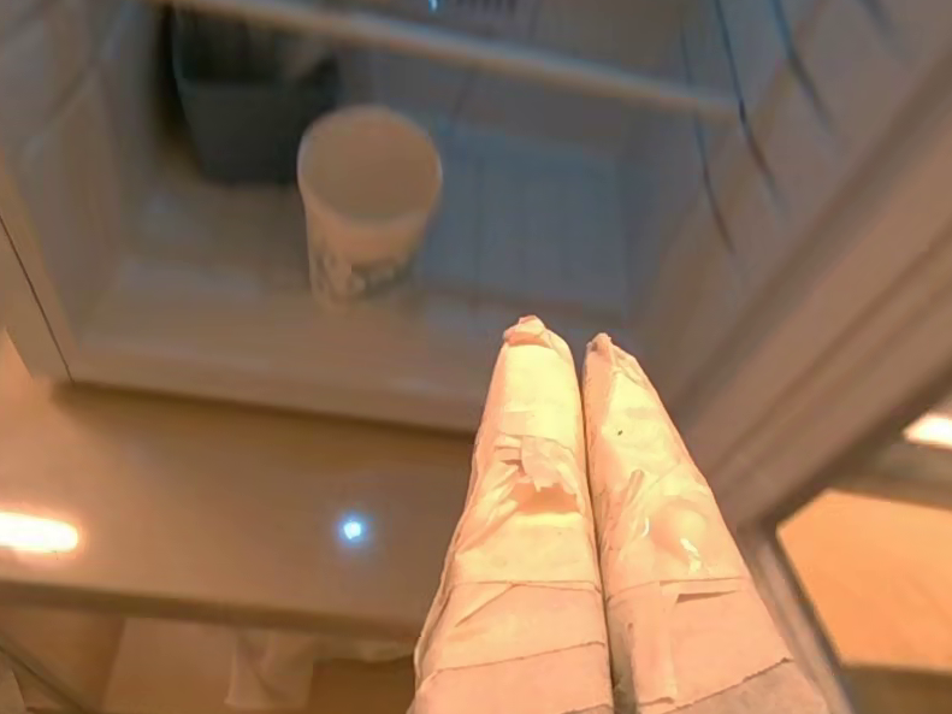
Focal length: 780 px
From the lens, the cup seen at x=366, y=198 is about 38.4 cm away.
For the cup seen at x=366, y=198, the width is 6.5 cm.
